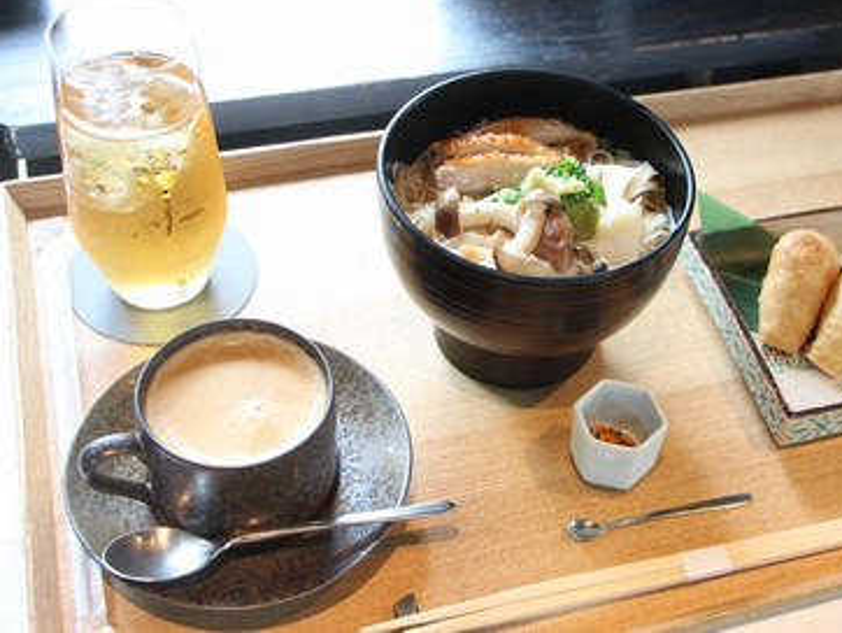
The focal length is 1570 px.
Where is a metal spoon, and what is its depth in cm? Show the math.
Position in the image: (201, 550)
Edges: (103, 564), (452, 503)
Apparent size = sqrt((452 - 103)**2 + (564 - 503)**2) = 354 px
Physical size ~ 13.3 cm
Depth = focal length * physical size / apparent size = 1570 * 13.3 / 354 = 59.0 cm
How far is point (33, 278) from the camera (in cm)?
72.2
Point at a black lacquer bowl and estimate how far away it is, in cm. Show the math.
Position in the image: (517, 303)
Edges: (515, 387), (540, 70)
Apparent size = sqrt((540 - 515)**2 + (387 - 70)**2) = 318 px
Physical size ~ 13.0 cm
Depth = focal length * physical size / apparent size = 1570 * 13.0 / 318 = 64.2 cm
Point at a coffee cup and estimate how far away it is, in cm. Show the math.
Position in the image: (229, 431)
Edges: (89, 482), (333, 389)
Apparent size = sqrt((333 - 89)**2 + (482 - 389)**2) = 261 px
Physical size ~ 9.8 cm
Depth = focal length * physical size / apparent size = 1570 * 9.8 / 261 = 59.0 cm
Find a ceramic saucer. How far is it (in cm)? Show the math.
Position in the image: (261, 564)
Edges: (82, 543), (410, 473)
Apparent size = sqrt((410 - 82)**2 + (543 - 473)**2) = 335 px
Physical size ~ 13.0 cm
Depth = focal length * physical size / apparent size = 1570 * 13.0 / 335 = 60.9 cm
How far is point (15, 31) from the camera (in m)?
0.90
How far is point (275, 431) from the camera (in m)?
0.59
